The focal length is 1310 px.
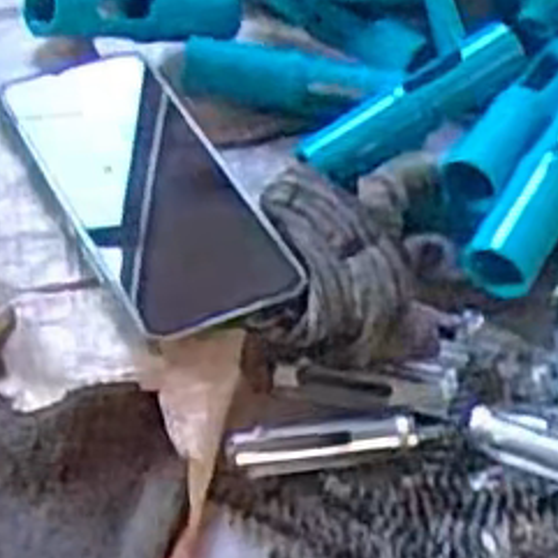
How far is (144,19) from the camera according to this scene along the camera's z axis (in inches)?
24.89

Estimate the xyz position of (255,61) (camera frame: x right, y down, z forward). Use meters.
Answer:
(-0.012, -0.110, 0.654)

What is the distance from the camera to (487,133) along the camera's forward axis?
0.604 m

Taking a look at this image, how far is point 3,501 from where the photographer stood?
19.85 inches

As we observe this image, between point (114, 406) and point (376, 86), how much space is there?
23.1 centimetres

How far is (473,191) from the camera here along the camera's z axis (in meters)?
0.588

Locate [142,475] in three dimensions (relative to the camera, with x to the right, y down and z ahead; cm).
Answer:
(-5.2, 7.4, 50.8)

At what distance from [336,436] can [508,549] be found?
0.078 m

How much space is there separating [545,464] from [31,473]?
7.79 inches

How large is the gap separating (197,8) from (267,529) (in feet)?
0.924

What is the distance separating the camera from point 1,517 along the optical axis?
1.646 ft

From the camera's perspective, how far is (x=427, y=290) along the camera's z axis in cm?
59.1

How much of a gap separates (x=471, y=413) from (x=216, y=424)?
0.103m

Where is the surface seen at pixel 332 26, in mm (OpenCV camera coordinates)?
(28, -133, 683)

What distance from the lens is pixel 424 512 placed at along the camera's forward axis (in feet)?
1.674

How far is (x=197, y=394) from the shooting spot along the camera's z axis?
0.510 metres

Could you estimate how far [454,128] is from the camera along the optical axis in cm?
62.9
